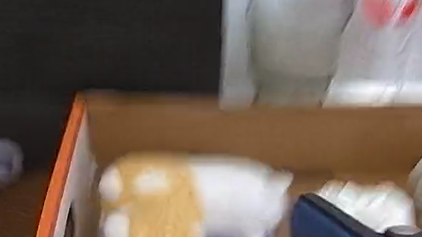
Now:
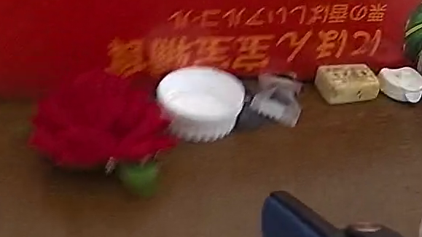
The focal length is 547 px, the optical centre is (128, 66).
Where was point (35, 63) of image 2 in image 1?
out of view
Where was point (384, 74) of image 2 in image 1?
out of view
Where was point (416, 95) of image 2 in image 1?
out of view
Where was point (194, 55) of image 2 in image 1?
out of view
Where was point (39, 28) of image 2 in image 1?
out of view
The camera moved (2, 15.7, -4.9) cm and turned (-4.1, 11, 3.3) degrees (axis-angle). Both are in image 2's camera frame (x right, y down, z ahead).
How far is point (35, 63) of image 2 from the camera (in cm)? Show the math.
Match in image 1: out of view, so can't triangulate
Depth ≈ 26.0 cm
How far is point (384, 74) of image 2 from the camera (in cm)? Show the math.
Match in image 1: out of view, so can't triangulate
Depth ≈ 28.5 cm
